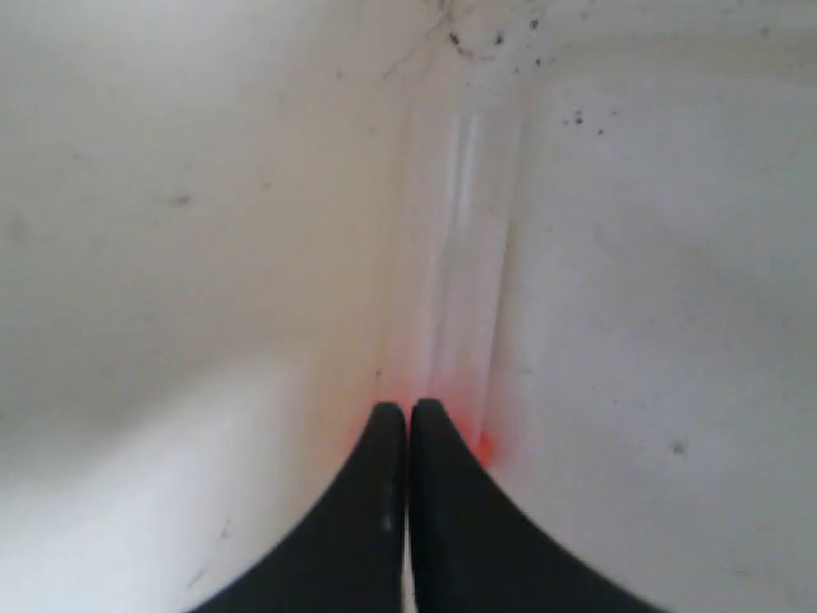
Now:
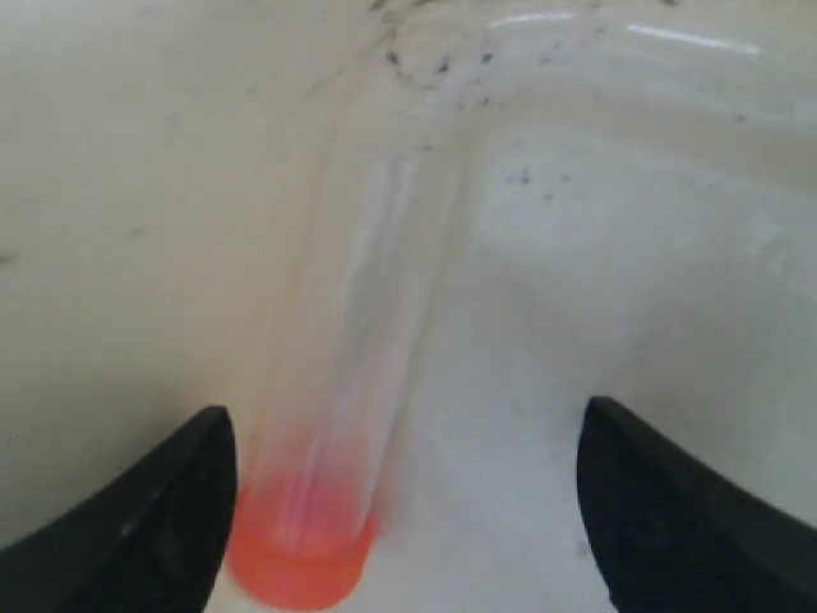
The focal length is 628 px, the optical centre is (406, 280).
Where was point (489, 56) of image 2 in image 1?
[536, 22]
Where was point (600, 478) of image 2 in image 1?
on the gripper
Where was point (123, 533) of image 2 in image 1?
on the gripper
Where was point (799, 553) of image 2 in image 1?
on the gripper
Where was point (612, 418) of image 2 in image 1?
on the gripper
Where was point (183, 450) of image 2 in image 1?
on the gripper
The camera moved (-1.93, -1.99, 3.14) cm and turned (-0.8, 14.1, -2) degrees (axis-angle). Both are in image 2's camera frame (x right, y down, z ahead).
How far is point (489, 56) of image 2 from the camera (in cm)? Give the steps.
Same point in image 1: (536, 22)
Lens distortion: small
With the camera's turn undone = (536, 22) rotated by (0.8, -14.1, 2) degrees = (389, 19)
Shift in x = 389 - 489 = -100 px
Pixels from centre = 389 - 406 = -17 px
Depth = (focal length * move right - pixels from centre * move ahead) / shift = (628 * (-1.93) - (-17) * 3.14) / (-100) = (-1212.04 - (-53.38)) / (-100) = -1158.66 / (-100) = 11.6 cm
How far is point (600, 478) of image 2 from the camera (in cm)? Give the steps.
Same point in image 1: it moves with the camera, so can't triangulate
Depth by eye ~ 10.8 cm
